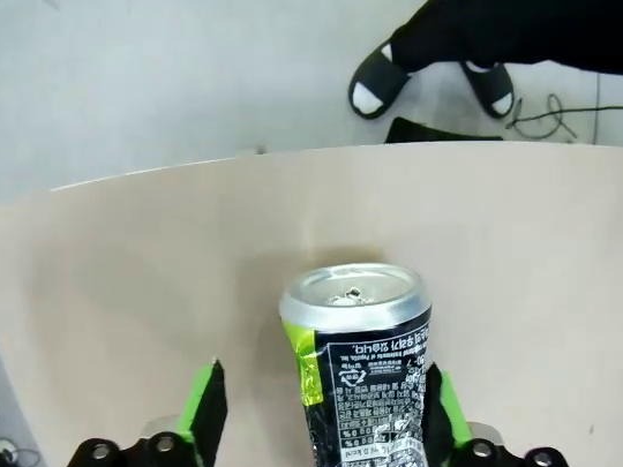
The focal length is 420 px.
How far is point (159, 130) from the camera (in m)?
0.905
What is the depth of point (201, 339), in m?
0.167
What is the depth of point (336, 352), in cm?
12.2
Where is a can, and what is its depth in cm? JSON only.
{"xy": [355, 317], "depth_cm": 11.9}
